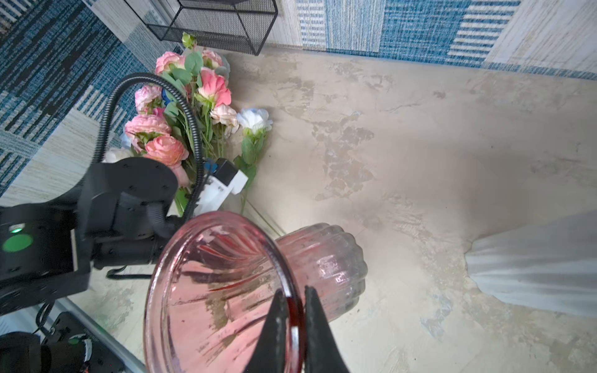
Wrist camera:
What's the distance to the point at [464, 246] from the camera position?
About 32.3 cm.
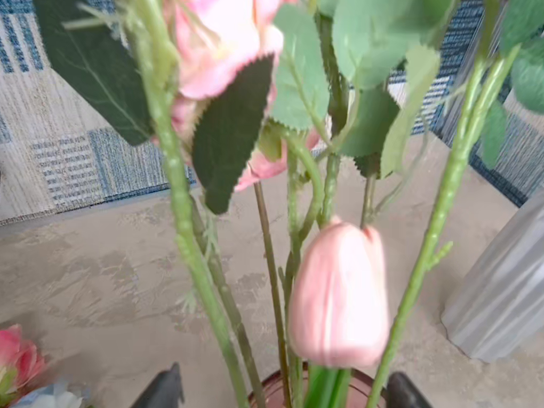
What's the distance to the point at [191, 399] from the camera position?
About 37.7 cm.
